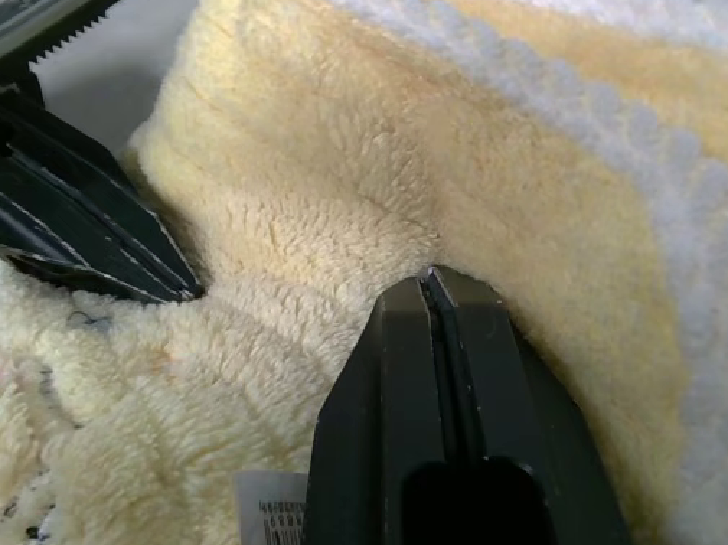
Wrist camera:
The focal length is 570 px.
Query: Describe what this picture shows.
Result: A close-up of two dark gripper fingers touching a rumpled, fluffy yellow cloth with a pale edging and a barcode tag near the bottom.
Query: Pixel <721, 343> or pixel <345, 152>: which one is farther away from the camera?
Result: Pixel <345, 152>
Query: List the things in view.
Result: A fluffy yellow cloth with a pale edge, a white tag with a barcode, two dark gripper fingers, and a toothed dark part at the top left.
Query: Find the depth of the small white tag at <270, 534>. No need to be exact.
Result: 7 centimetres
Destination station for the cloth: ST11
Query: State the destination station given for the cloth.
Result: ST11
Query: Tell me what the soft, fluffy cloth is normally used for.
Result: A cloth like this is normally used for drying or wiping things.
